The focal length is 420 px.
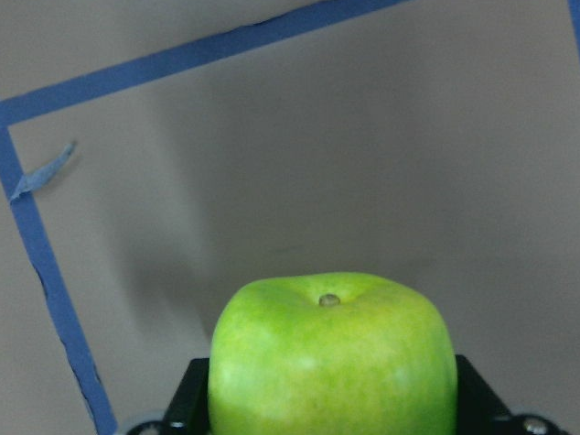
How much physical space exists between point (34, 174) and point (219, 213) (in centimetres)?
7.6

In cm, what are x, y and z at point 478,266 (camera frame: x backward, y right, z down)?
(-18.2, 8.1, 2.1)

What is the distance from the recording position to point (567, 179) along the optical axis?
180 mm

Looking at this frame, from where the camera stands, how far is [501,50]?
0.569 ft

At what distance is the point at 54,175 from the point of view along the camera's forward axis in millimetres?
172

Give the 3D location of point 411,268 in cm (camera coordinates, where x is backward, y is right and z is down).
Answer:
(-18.1, 5.2, 2.2)

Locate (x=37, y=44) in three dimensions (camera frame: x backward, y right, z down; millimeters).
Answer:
(-167, -99, -68)

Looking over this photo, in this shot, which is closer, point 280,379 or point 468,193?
point 280,379

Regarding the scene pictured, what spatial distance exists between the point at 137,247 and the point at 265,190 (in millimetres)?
58

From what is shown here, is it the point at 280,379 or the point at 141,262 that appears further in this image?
the point at 141,262

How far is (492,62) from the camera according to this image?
0.570ft

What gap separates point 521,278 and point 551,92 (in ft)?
0.261

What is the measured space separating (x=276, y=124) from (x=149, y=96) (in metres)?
0.052

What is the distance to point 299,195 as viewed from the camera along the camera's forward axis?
0.176m

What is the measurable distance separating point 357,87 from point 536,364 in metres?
0.145

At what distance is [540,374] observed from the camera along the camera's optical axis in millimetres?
188

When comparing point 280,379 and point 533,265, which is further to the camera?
point 533,265

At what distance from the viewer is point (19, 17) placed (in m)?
0.166

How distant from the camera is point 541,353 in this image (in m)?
0.187

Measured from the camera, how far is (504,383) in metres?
0.188

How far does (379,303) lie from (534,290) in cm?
9.1
